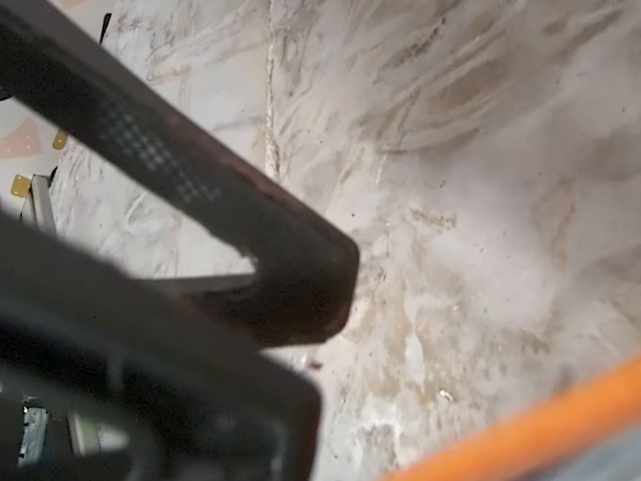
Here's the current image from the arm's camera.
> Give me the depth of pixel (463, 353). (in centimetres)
Roughly 13.6 cm from the viewpoint.
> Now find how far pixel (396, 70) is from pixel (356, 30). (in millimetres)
The distance is about 34 mm.
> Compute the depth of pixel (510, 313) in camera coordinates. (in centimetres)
Maybe 12.6 cm.
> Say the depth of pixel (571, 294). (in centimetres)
It's roughly 11.4 cm from the lens.
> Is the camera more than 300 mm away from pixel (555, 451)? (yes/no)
No.
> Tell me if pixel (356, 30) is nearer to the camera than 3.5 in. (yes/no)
No.
